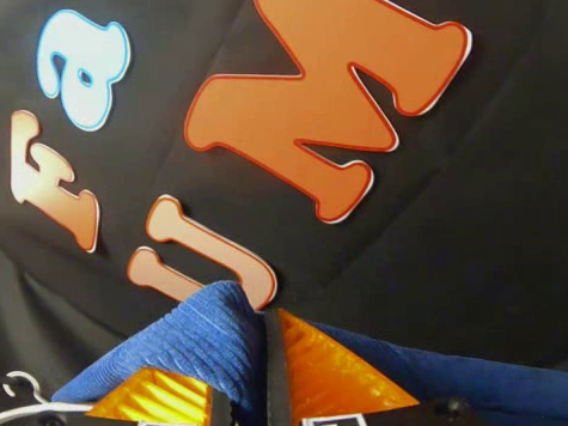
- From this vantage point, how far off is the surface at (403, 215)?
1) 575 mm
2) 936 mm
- 1) 575 mm
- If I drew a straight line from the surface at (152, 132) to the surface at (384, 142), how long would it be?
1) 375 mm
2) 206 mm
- 1) 375 mm
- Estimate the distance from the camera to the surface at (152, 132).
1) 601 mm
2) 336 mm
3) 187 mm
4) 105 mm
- 1) 601 mm
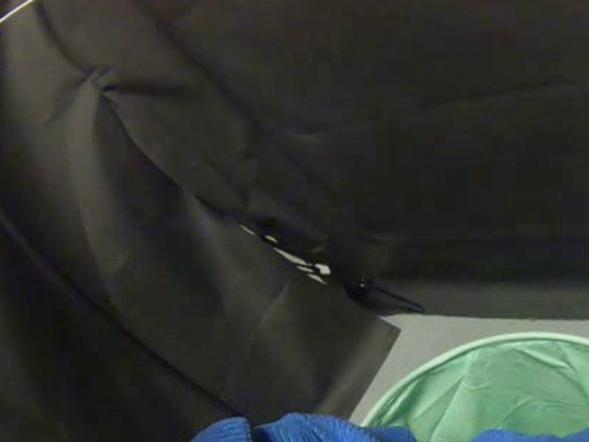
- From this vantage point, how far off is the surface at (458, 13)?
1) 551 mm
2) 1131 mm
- 1) 551 mm
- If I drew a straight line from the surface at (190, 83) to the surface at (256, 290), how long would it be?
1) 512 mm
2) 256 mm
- 1) 512 mm
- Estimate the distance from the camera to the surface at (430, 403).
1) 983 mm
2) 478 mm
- 2) 478 mm
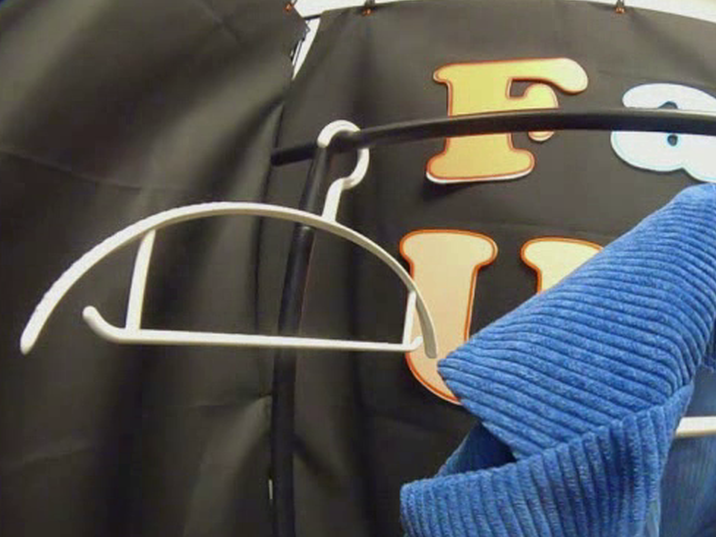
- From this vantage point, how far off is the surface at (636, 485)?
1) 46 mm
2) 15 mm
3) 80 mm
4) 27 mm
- 3) 80 mm
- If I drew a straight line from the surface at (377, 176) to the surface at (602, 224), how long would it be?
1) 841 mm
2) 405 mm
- 2) 405 mm
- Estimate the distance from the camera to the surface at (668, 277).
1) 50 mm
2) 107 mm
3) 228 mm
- 2) 107 mm
